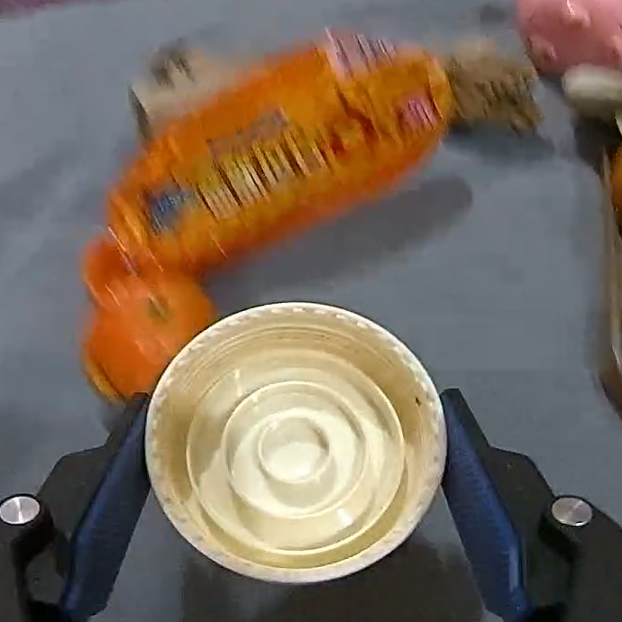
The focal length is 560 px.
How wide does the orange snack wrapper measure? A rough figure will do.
58 mm
